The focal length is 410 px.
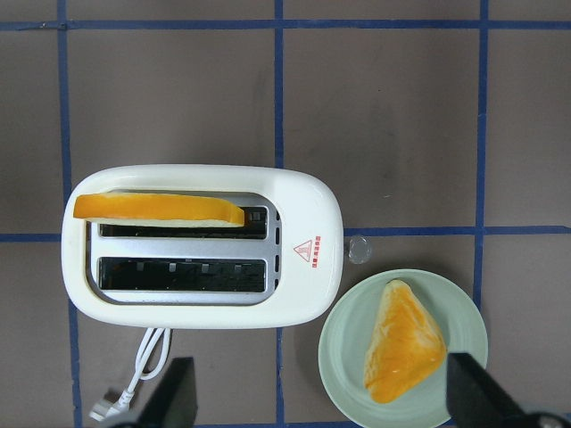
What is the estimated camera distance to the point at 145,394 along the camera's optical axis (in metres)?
0.50

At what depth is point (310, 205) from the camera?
0.32 m

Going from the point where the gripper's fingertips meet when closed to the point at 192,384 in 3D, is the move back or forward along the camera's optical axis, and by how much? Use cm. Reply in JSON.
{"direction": "back", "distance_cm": 1.8}

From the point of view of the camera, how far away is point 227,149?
1.571ft

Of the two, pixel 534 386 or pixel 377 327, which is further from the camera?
pixel 534 386

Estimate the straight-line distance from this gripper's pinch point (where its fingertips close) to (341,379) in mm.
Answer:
369

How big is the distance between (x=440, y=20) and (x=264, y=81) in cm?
21.4

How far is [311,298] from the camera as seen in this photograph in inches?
12.80

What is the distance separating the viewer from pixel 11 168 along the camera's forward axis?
47.3 centimetres

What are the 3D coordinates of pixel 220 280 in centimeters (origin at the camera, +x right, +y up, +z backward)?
(-5.6, -5.6, -35.2)

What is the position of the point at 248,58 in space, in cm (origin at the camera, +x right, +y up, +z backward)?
(-4.4, 17.7, -47.2)

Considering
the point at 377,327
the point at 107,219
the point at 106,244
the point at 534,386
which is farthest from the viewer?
the point at 534,386

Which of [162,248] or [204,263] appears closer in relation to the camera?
[162,248]

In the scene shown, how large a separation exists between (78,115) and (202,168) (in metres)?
0.24

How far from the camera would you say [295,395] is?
50.4cm

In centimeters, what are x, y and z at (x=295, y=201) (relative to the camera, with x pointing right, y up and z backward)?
(0.7, 0.9, -32.3)

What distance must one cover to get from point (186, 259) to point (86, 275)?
78 millimetres

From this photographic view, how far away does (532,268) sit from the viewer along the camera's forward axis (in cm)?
50.2

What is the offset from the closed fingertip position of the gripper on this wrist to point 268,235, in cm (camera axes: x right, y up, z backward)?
(-2.6, 4.0, -16.7)

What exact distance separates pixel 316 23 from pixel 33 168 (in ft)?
1.19

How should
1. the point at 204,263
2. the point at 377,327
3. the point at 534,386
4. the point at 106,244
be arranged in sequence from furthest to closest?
the point at 534,386 → the point at 377,327 → the point at 204,263 → the point at 106,244

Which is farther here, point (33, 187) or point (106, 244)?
point (33, 187)

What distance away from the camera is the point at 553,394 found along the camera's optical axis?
0.51 metres

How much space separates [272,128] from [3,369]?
16.96 inches

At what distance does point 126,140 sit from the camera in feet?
1.56

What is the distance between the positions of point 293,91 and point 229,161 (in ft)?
0.36

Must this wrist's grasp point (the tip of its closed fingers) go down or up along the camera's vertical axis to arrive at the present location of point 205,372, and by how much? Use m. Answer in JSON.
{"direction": "down", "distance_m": 0.133}
